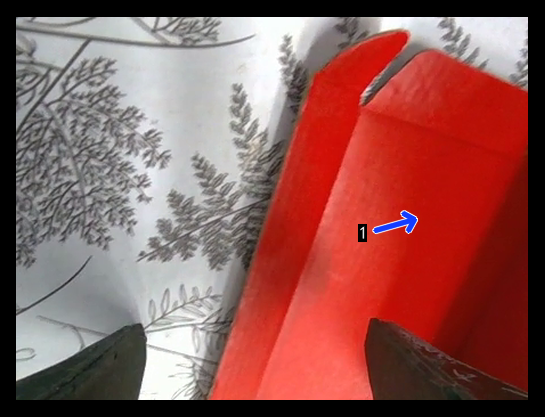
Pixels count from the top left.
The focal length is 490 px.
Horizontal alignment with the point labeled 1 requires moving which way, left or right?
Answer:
Right
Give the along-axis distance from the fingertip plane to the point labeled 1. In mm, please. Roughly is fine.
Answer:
44 millimetres
